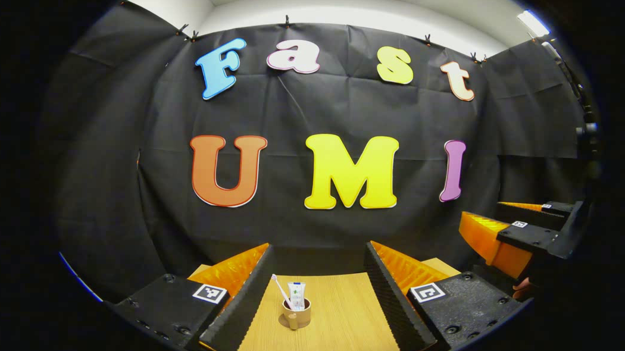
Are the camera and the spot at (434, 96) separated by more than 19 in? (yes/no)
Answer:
Yes.
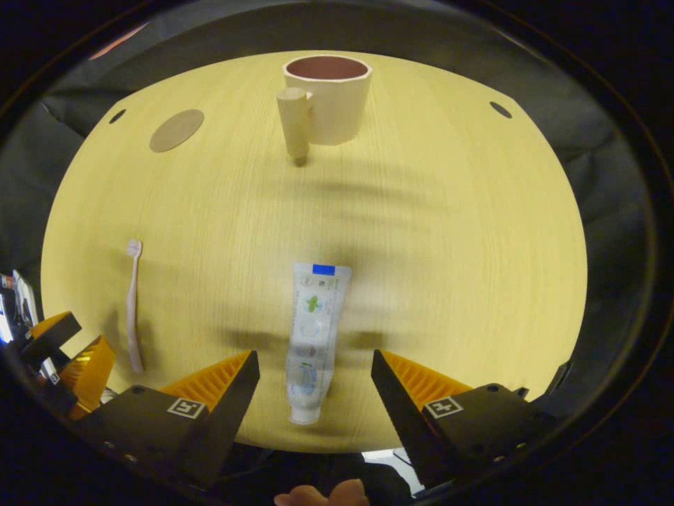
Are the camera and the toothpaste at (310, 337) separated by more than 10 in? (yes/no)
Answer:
No.
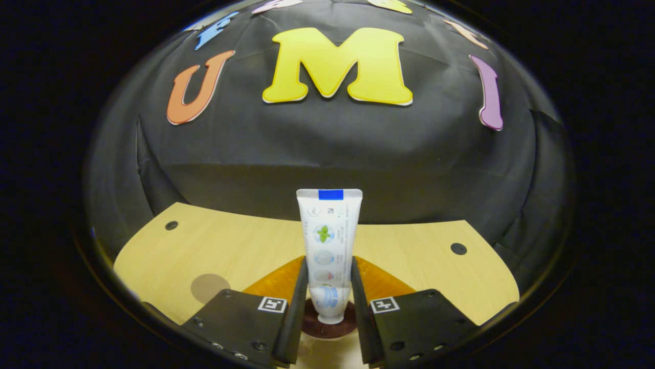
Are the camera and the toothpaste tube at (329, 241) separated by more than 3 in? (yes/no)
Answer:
Yes.
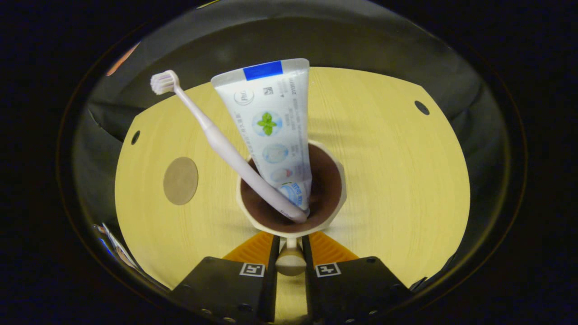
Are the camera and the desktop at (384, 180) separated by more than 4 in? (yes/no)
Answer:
Yes.
